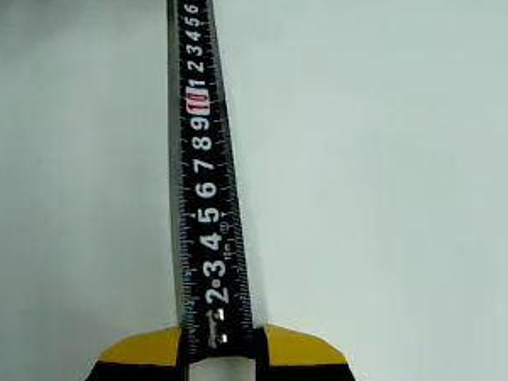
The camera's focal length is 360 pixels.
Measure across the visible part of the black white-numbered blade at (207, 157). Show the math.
Real size ≈ 2.1 cm
Endpoints: (174, 160), (230, 156)
Size in pixels = √((230 − 174)² + (160 − 156)²) = 56 px
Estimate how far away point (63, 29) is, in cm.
19.0
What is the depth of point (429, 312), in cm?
12.8
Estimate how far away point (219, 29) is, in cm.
18.5
